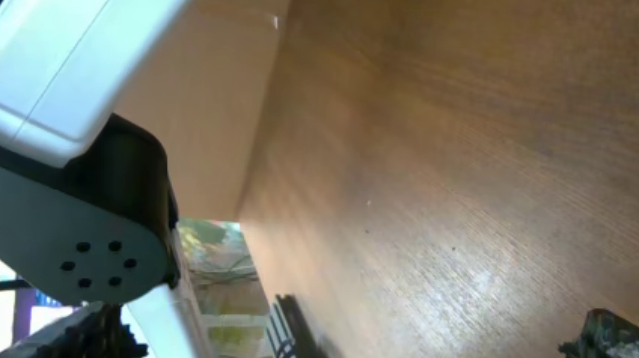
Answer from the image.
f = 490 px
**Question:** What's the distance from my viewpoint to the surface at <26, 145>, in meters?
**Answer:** Somewhere near 0.211 meters.

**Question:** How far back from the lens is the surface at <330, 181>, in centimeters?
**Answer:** About 59.7 centimeters from the camera.

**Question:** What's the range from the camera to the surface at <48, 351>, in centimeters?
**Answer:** It's 7.6 centimeters away.

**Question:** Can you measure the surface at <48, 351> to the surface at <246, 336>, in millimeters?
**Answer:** Just about 2769 millimeters.

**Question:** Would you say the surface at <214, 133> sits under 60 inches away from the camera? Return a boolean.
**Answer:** true

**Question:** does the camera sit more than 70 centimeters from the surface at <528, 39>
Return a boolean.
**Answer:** false

